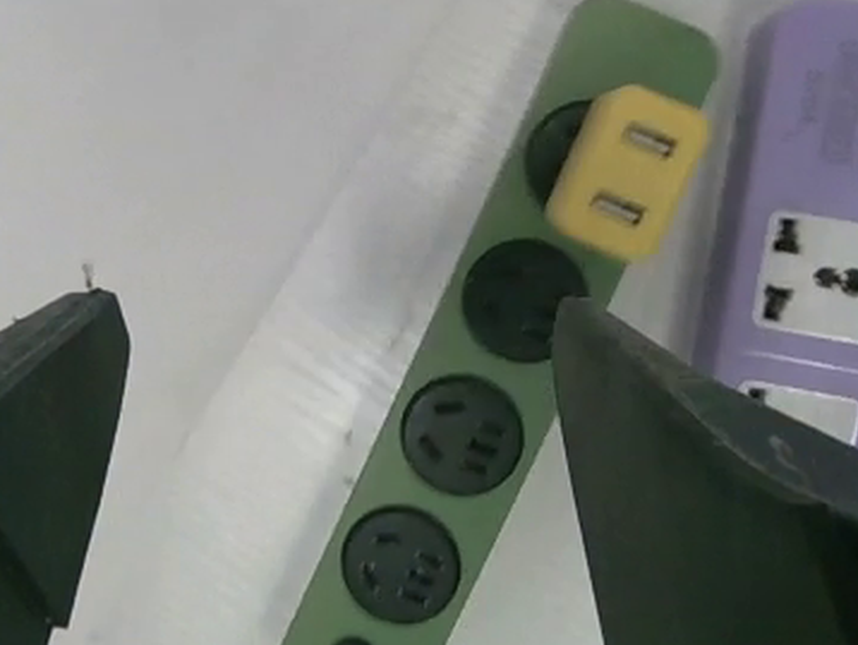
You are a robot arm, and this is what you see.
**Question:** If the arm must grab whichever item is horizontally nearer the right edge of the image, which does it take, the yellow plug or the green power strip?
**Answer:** the yellow plug

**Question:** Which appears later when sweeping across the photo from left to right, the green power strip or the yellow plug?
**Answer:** the yellow plug

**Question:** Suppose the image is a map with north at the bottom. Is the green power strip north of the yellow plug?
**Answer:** yes

